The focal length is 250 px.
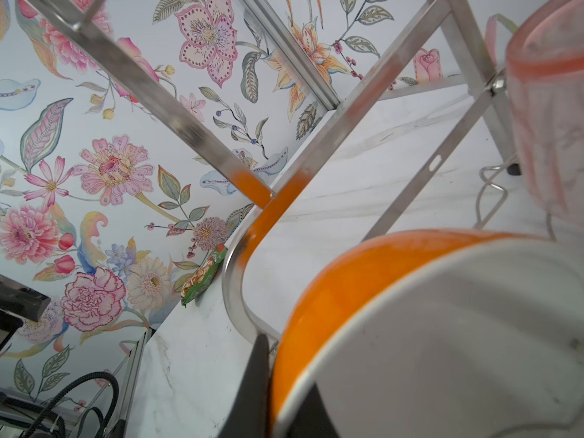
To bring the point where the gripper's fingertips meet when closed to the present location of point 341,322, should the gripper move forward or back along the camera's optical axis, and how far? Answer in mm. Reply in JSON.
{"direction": "back", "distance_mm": 37}

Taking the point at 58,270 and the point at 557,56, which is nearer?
the point at 557,56

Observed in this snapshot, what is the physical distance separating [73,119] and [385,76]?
60.7 centimetres

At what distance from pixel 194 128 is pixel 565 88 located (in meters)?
0.15

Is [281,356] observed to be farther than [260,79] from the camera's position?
No

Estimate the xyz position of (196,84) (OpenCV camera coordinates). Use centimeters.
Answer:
(-21.9, -28.7, 53.3)

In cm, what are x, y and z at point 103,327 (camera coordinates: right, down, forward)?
(-47.8, 25.7, 59.8)

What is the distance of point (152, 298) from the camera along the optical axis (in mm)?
626

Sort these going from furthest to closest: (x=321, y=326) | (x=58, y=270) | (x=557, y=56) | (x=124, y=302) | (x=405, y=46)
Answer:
(x=124, y=302) > (x=58, y=270) > (x=405, y=46) > (x=557, y=56) > (x=321, y=326)

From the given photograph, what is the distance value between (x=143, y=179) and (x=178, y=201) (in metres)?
0.09

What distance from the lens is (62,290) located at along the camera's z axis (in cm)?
54.2

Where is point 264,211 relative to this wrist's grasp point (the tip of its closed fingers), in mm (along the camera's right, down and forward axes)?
(-9, -50, 48)

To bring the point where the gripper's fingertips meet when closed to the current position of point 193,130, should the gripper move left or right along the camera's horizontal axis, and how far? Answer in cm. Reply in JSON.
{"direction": "left", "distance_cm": 4.2}

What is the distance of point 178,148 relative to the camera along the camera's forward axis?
0.56 m

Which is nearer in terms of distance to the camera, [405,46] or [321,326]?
[321,326]

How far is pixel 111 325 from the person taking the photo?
1.981ft

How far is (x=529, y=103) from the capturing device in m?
0.10

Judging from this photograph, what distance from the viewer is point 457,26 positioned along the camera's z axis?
0.15 meters

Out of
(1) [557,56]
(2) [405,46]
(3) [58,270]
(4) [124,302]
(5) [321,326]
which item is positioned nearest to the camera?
(5) [321,326]

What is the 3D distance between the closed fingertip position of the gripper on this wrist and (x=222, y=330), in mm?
331

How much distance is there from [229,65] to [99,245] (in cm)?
49.7

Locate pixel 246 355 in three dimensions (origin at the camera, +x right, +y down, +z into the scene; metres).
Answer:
(-0.059, 0.162, 0.317)

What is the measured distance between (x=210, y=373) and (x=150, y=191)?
403mm

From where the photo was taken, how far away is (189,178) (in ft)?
1.91

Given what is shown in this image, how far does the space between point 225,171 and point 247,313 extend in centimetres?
9.0

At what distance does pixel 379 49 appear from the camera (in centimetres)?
43.2

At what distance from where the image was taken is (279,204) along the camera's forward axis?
145 millimetres
